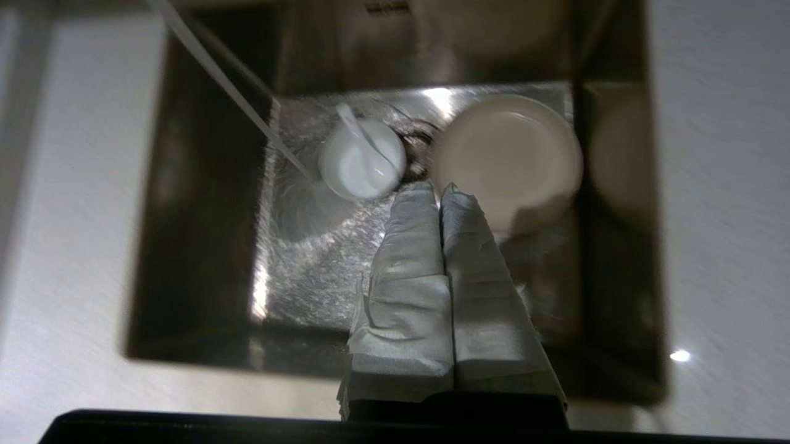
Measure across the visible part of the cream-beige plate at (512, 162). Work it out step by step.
Physical size ≈ 19.9 cm
Edges: (454, 119), (569, 205)
Size in pixels = √((569 - 454)² + (205 - 119)²) = 144 px
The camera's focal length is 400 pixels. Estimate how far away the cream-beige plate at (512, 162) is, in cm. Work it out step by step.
Depth = focal length × physical size / size in pixels = 400 × 19.9 / 144 = 55.3 cm
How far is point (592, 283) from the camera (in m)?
0.487
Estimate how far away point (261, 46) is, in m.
0.516
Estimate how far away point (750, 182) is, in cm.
31.5
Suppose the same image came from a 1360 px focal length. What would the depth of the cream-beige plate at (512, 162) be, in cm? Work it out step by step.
Depth = focal length × physical size / size in pixels = 1360 × 19.9 / 144 = 187.9 cm
